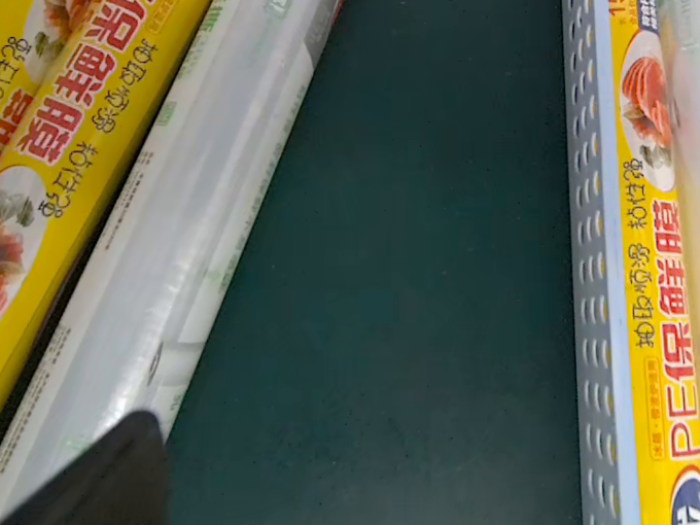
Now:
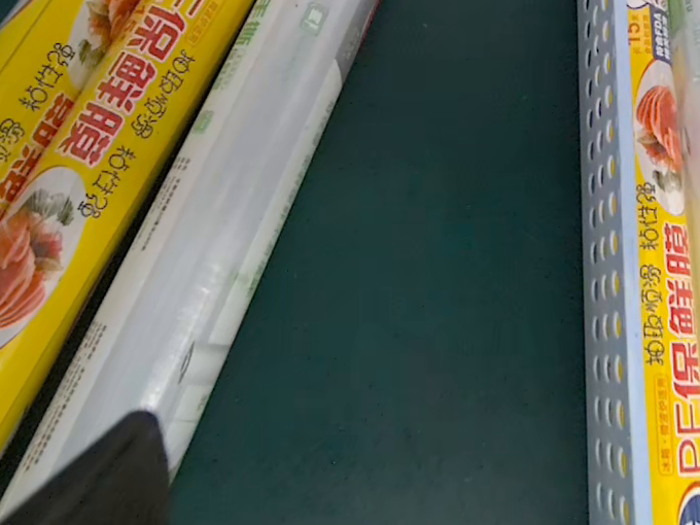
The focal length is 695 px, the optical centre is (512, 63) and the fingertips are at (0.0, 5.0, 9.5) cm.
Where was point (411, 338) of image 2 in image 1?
[395, 326]
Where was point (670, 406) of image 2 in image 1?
[661, 389]
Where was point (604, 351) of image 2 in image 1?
[592, 335]
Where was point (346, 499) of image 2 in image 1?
[332, 493]
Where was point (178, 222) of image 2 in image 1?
[142, 219]
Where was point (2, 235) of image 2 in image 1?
out of view
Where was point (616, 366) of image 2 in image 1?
[603, 351]
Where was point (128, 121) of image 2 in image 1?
[88, 116]
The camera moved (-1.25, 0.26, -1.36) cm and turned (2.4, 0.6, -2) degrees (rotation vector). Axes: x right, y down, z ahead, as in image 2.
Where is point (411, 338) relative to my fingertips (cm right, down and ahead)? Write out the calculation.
Same point in image 1: (395, 326)
Lens distortion: small
Corrected for the turn = (395, 326) rotated by (-2.4, -0.6, 2) degrees = (376, 356)
Shift in x = 376 - 411 = -35 px
Pixels from centre = 376 - 512 = -136 px
Depth = (focal length × move right - pixels from centre × move ahead) / shift = (695 × (-1.25) - (-136) × (-1.36)) / (-35) = (-868.75 - 184.96) / (-35) = -1053.71 / (-35) = 30.1 cm
Right of the camera ≈ -4.3 cm
Down from the camera ≈ 11.1 cm
Offset = (right, down, depth) - fingertips = (-4.3, 11.1, 30.1) - (0.0, 5.0, 9.5) = (-4.3, 6.1, 20.6) cm
If I closed now, would that point be between the fingertips? no
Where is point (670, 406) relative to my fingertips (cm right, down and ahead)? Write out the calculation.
Same point in image 1: (661, 389)
Lens distortion: small
Corrected for the turn = (661, 389) rotated by (-2.4, -0.6, 2) degrees = (644, 430)
Shift in x = 644 - 670 = -26 px
Pixels from centre = 644 - 512 = 132 px
Depth = (focal length × move right - pixels from centre × move ahead) / shift = (695 × (-1.25) - 132 × (-1.36)) / (-26) = (-868.75 - (-179.52)) / (-26) = -689.23 / (-26) = 26.5 cm
Right of the camera ≈ 6.0 cm
Down from the camera ≈ 12.3 cm
Offset = (right, down, depth) - fingertips = (6.0, 12.3, 26.5) - (0.0, 5.0, 9.5) = (6.0, 7.3, 17.0) cm
If I closed now, would that point be between the fingertips? no
